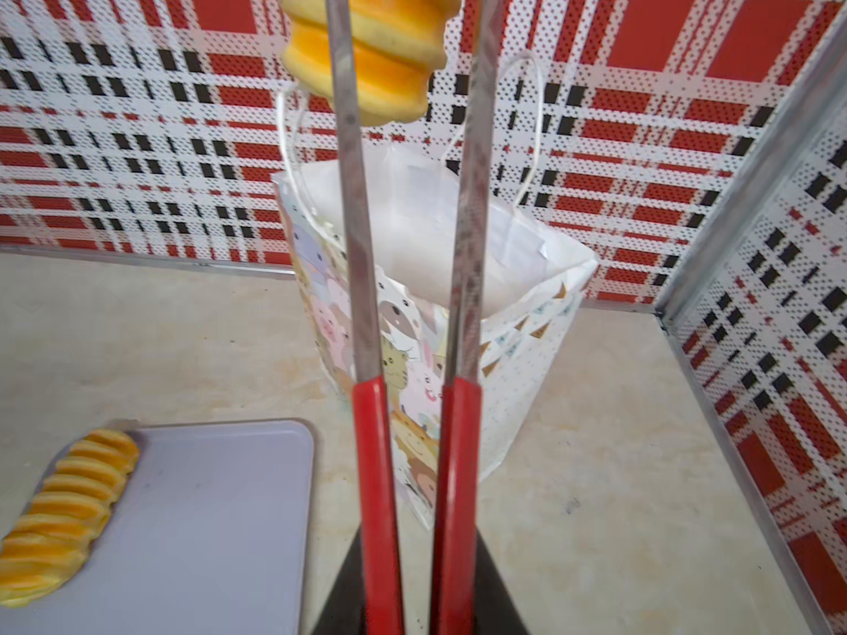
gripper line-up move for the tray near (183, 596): 20.5 centimeters left; 26.1 centimeters down
